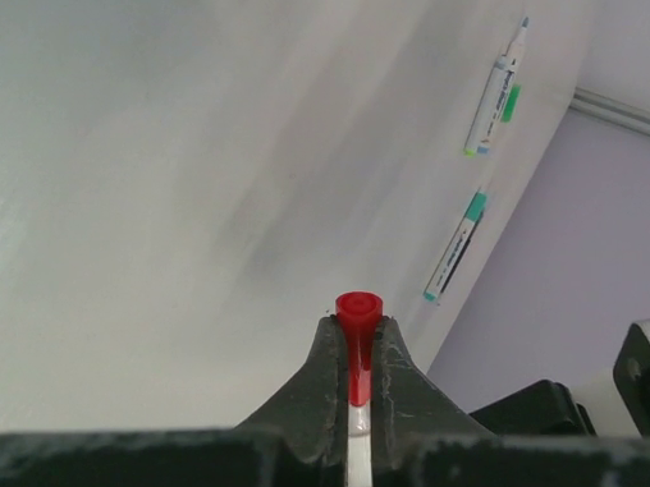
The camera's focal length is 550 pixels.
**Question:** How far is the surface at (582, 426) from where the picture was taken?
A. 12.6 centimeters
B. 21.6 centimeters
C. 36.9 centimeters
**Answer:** B. 21.6 centimeters

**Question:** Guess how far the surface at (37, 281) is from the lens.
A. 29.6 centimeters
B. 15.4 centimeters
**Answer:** B. 15.4 centimeters

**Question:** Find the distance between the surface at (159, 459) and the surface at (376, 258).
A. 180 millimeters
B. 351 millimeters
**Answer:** B. 351 millimeters

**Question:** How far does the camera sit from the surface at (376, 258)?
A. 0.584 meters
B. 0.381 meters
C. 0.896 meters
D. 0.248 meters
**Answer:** B. 0.381 meters

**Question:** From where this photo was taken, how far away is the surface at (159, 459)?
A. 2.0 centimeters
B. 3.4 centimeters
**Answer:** B. 3.4 centimeters

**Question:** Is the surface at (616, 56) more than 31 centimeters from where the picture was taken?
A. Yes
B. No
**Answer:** A. Yes

